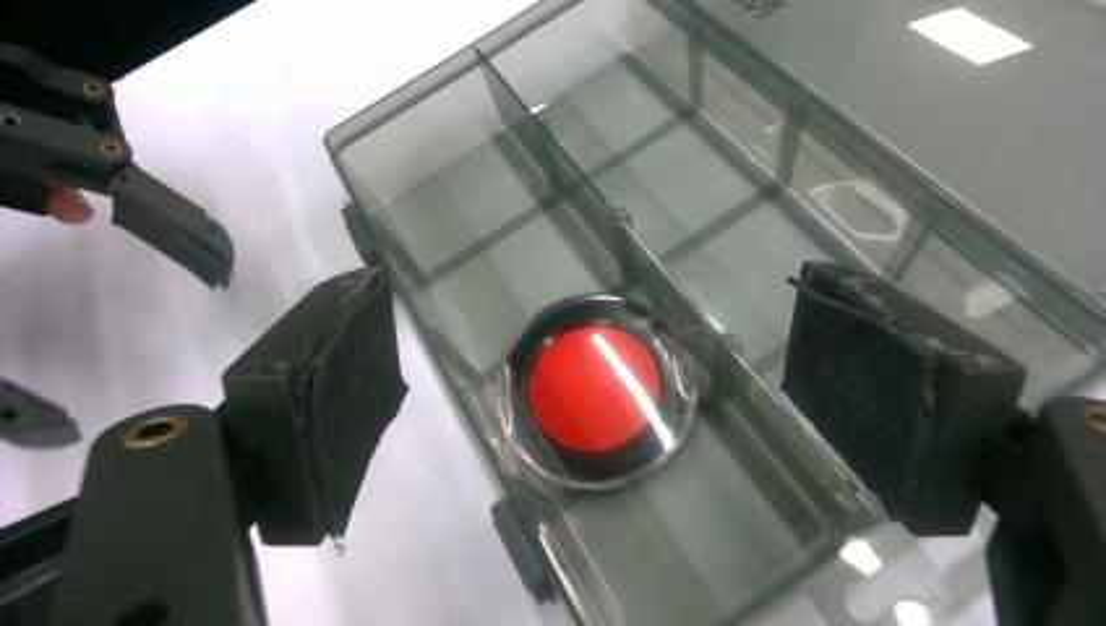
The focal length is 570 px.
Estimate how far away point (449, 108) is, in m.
0.219
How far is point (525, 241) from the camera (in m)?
0.213
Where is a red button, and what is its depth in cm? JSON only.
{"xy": [593, 392], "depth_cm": 17.2}
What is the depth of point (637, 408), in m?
0.167
